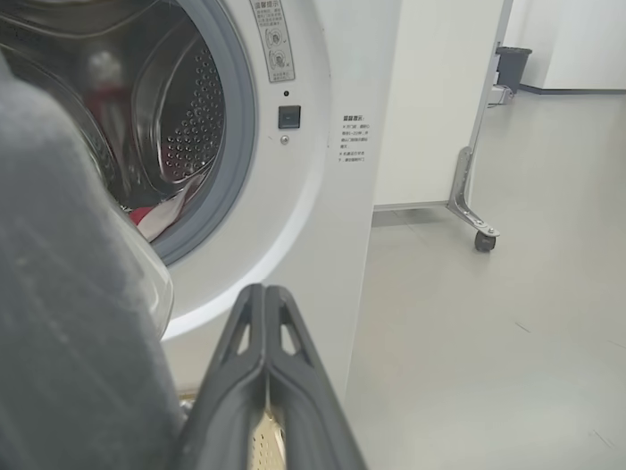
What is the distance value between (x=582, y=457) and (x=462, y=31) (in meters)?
0.885

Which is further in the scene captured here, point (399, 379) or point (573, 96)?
point (573, 96)

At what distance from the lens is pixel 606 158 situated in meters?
1.995

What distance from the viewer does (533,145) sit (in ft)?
6.880

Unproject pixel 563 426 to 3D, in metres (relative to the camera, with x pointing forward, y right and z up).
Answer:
(0.696, 0.382, -0.293)

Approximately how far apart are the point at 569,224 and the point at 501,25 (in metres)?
0.625

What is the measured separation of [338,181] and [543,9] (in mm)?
3498

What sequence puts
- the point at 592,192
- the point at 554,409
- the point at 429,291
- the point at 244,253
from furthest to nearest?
the point at 592,192 > the point at 429,291 > the point at 554,409 > the point at 244,253

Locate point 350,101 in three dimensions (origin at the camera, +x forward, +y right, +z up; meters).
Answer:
(0.392, 0.033, 0.116)

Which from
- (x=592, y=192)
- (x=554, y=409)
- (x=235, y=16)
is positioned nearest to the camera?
(x=235, y=16)

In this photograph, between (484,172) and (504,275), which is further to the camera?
(484,172)

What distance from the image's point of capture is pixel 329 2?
1.139 feet

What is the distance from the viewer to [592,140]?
2251 mm

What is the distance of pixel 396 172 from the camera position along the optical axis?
1160mm

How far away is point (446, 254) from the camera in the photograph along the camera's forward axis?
110.7 cm

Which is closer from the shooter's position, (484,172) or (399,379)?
(399,379)

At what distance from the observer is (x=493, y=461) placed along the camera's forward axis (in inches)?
24.40

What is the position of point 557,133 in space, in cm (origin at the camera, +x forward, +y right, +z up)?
(231.6, 120.8, 50.2)

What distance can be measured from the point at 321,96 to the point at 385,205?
2.859 ft

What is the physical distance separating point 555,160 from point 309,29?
6.074ft

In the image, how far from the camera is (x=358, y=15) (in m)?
0.359

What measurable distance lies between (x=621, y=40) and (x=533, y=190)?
8.175 ft

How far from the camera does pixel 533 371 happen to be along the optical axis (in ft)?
2.601
